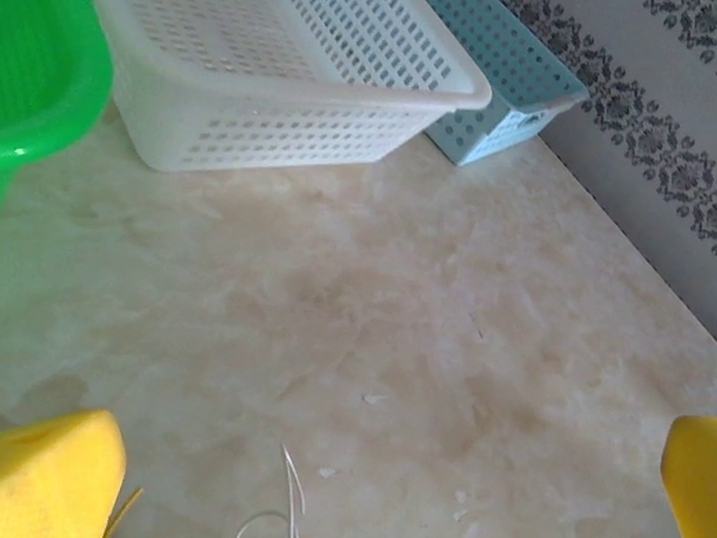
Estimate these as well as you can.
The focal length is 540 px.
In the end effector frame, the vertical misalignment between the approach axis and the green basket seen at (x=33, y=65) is thirty-seven millimetres up.
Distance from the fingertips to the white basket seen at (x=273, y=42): four hundred forty-four millimetres.
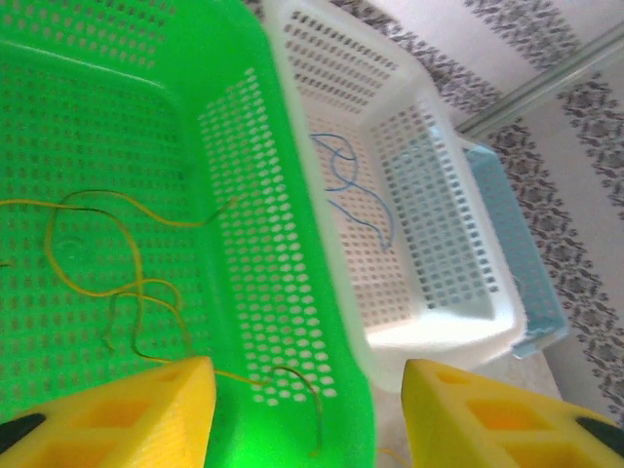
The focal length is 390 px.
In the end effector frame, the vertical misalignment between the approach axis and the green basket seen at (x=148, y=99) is thirty-five millimetres up.
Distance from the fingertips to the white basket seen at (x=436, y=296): three hundred seventy-eight millimetres.
